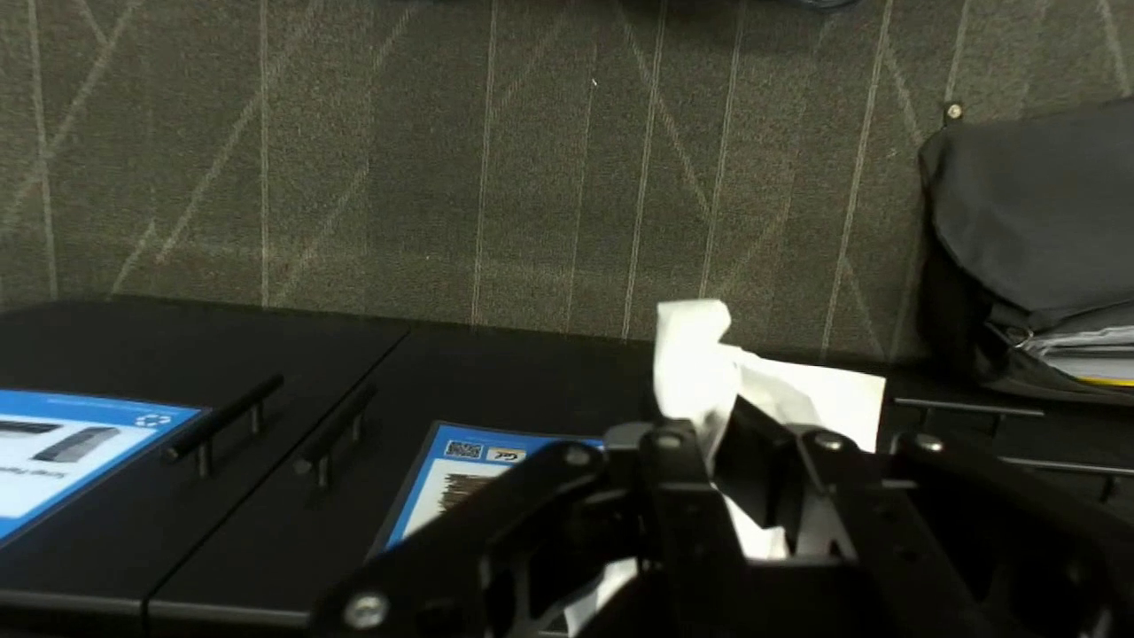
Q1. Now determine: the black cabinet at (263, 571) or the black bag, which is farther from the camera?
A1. The black bag

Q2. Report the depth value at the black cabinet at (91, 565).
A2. Approximately 32.9 cm

